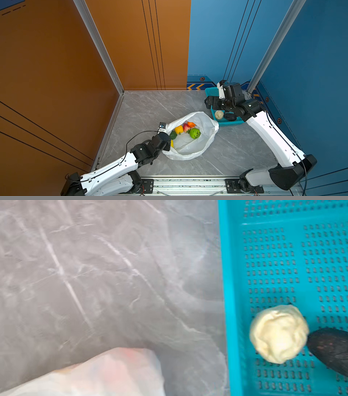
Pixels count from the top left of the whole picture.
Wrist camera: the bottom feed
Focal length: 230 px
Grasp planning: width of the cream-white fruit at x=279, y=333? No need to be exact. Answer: Roughly 7 cm.
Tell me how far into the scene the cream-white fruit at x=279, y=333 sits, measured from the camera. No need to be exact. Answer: Roughly 30 cm.
